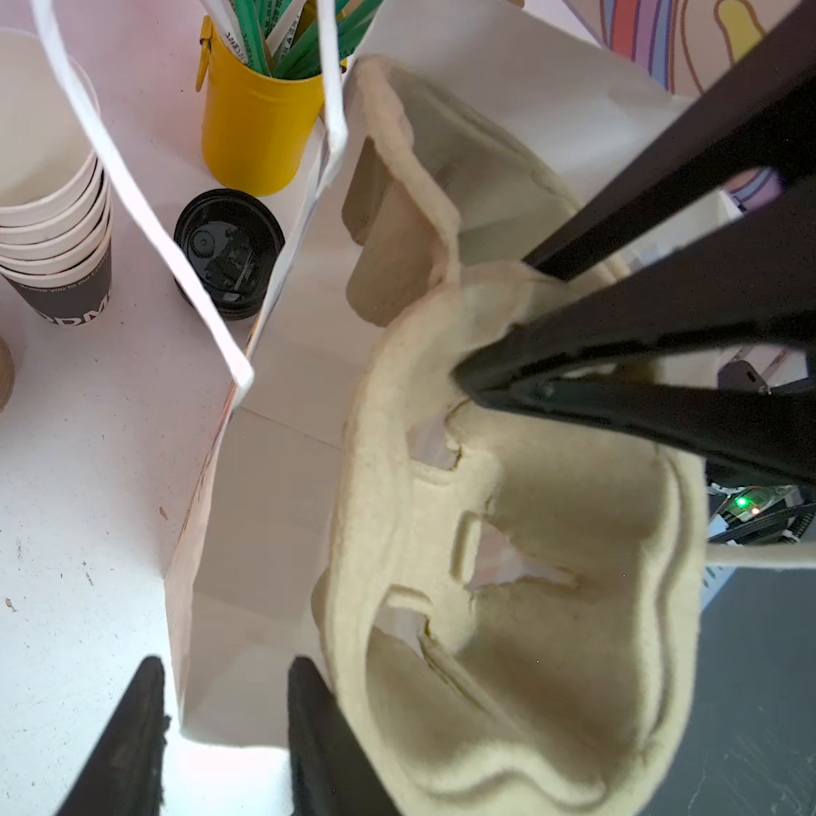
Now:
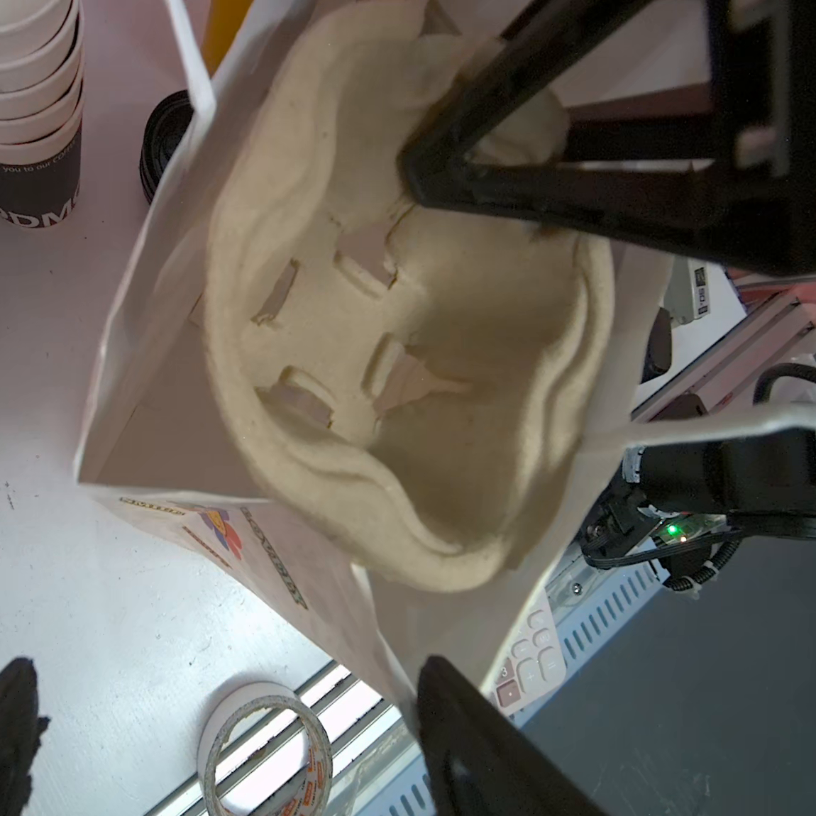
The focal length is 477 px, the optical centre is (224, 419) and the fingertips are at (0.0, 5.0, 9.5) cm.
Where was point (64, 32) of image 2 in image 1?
[92, 185]
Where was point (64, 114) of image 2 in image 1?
[97, 240]
